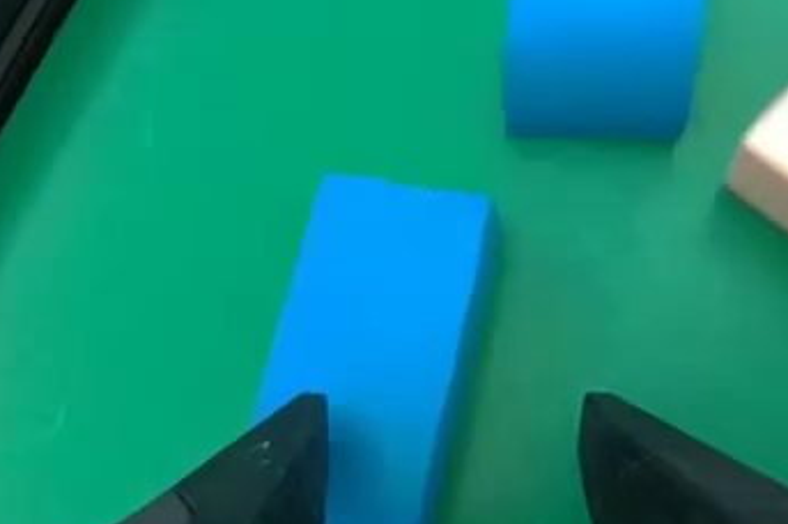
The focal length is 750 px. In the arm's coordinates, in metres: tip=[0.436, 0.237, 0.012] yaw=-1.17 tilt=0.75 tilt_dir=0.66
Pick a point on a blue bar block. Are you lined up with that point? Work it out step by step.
Blue bar block: pixel (384, 364)
Going straight down, the gripper lands at: (458, 438)
Error right in the picture ≈ -0.010 m
Error up in the picture ≈ 0.011 m
Picture right, in the arm's axes = (cos(yaw), sin(yaw)) = (cos(-1.17), sin(-1.17)) = (0.390, -0.921)
Picture up, in the arm's axes = (-sin(yaw), cos(yaw)) = (0.921, 0.390)
Move = error right × picture right + error up × picture up = -0.010 × (0.390, -0.921) + 0.011 × (0.921, 0.390) = (0.006, 0.014) m
Target = tip + move = (0.436, 0.237) + (0.006, 0.014) = (0.442, 0.251) m
Length of the move = √(0.006² + 0.014²) = 0.015 m
Lined up (within 0.02 m)? 0.015 < 0.02, so yes
